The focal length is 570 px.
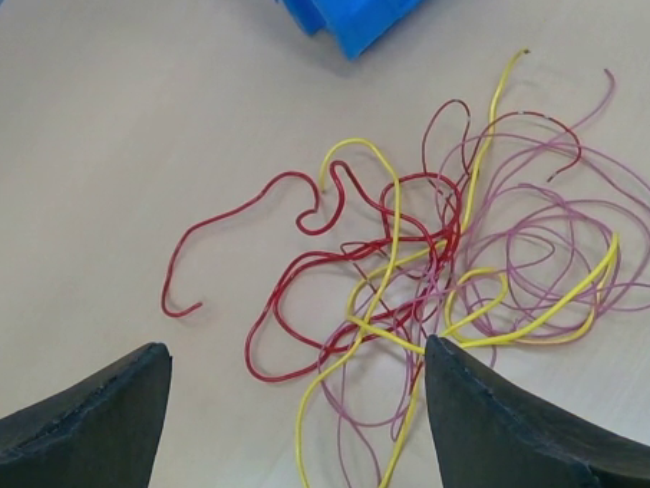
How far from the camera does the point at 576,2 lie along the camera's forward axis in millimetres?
356

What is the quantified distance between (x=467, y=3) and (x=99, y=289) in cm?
32.2

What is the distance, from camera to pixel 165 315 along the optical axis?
15.06 inches

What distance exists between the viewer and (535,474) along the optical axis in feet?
0.24

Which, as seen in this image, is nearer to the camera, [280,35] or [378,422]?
[378,422]

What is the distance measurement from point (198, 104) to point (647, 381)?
0.35 metres

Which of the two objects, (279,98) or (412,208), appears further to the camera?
(279,98)

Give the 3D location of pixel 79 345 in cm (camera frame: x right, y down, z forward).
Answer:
(-17.6, 7.3, 39.9)

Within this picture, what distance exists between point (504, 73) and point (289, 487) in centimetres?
27.9

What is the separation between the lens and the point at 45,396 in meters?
0.40

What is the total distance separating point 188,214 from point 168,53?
0.15 m

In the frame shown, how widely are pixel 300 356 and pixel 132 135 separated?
0.23m

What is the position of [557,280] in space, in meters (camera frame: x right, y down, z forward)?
(0.122, 0.019, 0.298)

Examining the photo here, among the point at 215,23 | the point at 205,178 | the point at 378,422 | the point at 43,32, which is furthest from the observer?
the point at 43,32

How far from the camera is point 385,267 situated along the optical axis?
1.107ft

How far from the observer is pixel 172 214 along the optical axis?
0.41 m

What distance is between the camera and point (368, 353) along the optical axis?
32.6 cm

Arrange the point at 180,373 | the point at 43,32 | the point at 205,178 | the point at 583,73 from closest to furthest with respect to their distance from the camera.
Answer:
the point at 583,73, the point at 180,373, the point at 205,178, the point at 43,32

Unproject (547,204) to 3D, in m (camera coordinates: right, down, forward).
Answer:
(0.124, -0.022, 0.320)

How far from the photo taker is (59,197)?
45.4cm

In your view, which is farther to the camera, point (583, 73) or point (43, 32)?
point (43, 32)

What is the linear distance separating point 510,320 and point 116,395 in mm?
243

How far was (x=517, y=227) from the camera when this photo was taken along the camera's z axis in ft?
1.05
